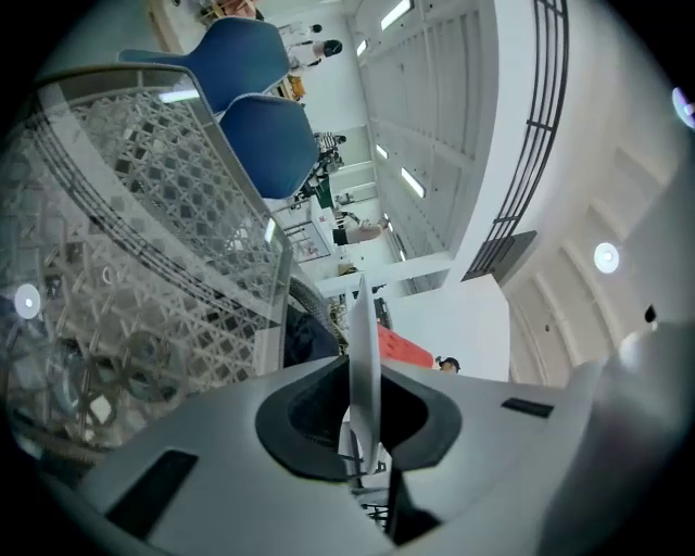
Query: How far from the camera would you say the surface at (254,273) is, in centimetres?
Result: 36.3 centimetres.
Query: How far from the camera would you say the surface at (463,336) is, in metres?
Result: 2.655 metres.
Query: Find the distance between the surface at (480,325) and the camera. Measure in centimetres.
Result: 265.7 centimetres.
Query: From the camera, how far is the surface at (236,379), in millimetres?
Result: 219 millimetres.
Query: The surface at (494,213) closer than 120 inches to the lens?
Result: Yes.
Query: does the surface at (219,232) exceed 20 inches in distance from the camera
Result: No.
